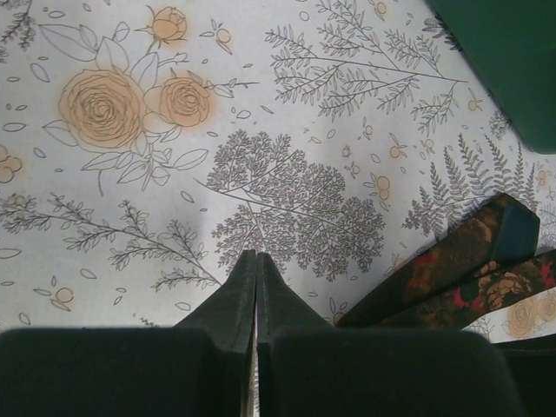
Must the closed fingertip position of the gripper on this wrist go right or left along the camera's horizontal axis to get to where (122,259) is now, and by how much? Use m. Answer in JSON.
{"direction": "left", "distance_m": 0.071}

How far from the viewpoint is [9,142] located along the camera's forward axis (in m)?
0.163

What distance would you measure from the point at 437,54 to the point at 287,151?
0.477ft

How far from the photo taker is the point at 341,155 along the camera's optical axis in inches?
9.56

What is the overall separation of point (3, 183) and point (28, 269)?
0.041m

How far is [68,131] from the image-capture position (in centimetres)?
17.3

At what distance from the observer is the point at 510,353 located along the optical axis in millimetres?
201

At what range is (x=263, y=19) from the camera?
8.49 inches

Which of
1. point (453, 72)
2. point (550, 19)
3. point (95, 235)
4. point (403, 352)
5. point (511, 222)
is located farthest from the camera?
point (511, 222)

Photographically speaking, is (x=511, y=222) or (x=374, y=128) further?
(x=511, y=222)

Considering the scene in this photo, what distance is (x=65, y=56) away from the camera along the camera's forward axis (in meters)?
0.172

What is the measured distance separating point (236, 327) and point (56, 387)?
0.049 m

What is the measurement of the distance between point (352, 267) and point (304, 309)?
6.50 inches

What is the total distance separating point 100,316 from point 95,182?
67 millimetres

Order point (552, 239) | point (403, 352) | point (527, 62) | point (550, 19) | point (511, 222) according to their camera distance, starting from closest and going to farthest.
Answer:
1. point (403, 352)
2. point (550, 19)
3. point (527, 62)
4. point (511, 222)
5. point (552, 239)

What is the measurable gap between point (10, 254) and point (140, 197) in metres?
0.063

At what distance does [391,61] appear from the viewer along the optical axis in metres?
0.258

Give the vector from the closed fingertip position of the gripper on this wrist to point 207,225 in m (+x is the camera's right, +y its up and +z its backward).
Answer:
(-0.031, 0.011, -0.056)

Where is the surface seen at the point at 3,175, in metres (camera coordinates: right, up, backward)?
(-0.124, 0.015, -0.162)

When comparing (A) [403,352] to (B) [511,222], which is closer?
(A) [403,352]

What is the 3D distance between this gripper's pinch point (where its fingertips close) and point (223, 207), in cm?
6.7

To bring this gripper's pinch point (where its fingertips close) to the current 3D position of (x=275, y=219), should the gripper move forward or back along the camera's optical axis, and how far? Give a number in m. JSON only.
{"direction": "forward", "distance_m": 0.074}

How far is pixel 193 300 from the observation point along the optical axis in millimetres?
203

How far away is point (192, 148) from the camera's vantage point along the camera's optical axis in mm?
200

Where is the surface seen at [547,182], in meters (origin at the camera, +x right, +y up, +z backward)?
(0.243, 0.023, -0.342)

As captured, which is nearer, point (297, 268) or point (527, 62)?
point (297, 268)

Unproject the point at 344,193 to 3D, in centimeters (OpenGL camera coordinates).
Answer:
(4.3, 1.0, -24.5)
